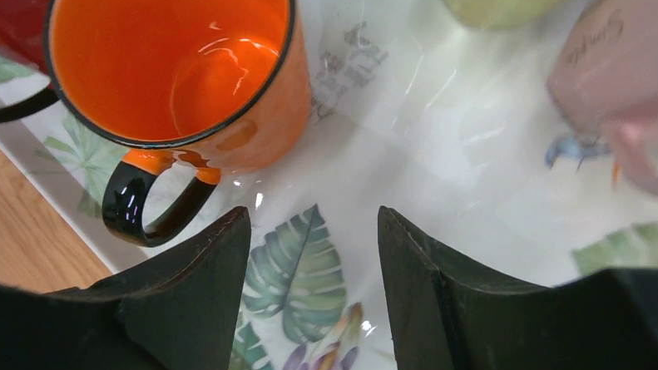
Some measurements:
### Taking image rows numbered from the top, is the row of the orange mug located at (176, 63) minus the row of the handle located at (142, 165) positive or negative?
negative

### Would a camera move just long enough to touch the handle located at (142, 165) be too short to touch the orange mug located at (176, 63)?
yes

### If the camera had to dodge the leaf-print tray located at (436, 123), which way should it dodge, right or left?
left

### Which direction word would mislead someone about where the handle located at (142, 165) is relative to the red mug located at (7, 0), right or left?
left

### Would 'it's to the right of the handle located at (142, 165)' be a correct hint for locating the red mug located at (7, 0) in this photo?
no

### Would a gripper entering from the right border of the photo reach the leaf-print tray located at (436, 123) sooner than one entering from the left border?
yes

